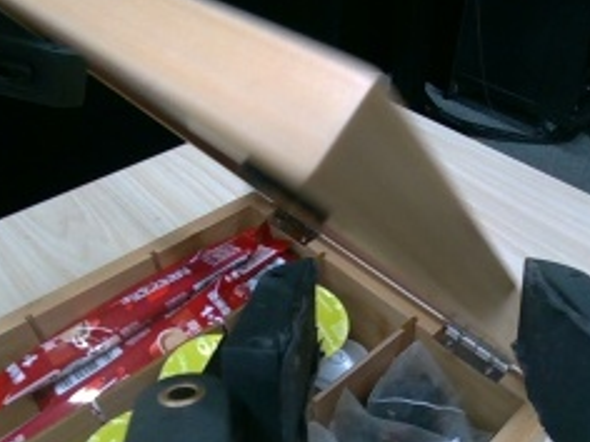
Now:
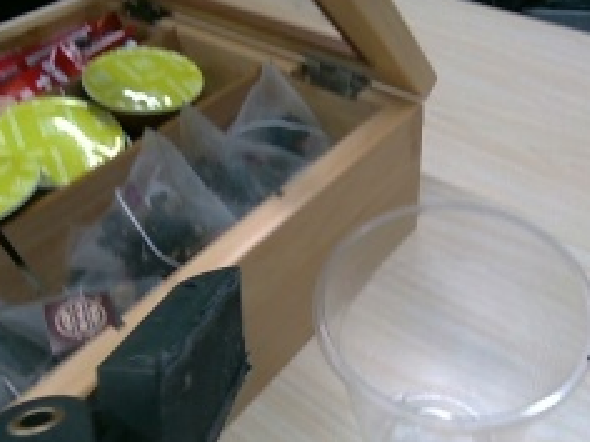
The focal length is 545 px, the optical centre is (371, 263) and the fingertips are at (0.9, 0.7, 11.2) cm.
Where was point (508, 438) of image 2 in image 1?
out of view
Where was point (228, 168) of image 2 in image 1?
out of view
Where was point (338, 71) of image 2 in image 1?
[476, 344]
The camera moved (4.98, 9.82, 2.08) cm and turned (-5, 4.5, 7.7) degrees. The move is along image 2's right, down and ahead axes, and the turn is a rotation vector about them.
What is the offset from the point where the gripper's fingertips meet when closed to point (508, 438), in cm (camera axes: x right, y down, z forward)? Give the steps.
In image 1: out of view, so can't triangulate
Depth ≈ 12.5 cm
Right of the camera = (x - centre x) * depth / focal length = (508 - 371) * 12.5 / 545 = 3.1 cm
Down from the camera = (y - centre y) * depth / focal length = (438 - 263) * 12.5 / 545 = 4.0 cm
Offset = (right, down, depth) - fingertips = (3.1, 4.0, 12.5) - (0.9, 0.7, 11.2) = (2.2, 3.3, 1.3) cm
Would closing now pinch that exact spot? no
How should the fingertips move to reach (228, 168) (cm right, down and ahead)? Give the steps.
In image 1: out of view, so can't triangulate
Depth ≈ 21.6 cm
Right of the camera = (x - centre x) * depth / focal length = (228 - 371) * 21.6 / 545 = -5.7 cm
Down from the camera = (y - centre y) * depth / focal length = (168 - 263) * 21.6 / 545 = -3.8 cm
Offset = (right, down, depth) - fingertips = (-5.7, -3.8, 21.6) - (0.9, 0.7, 11.2) = (-6.6, -4.5, 10.4) cm
Would closing now pinch that exact spot? no
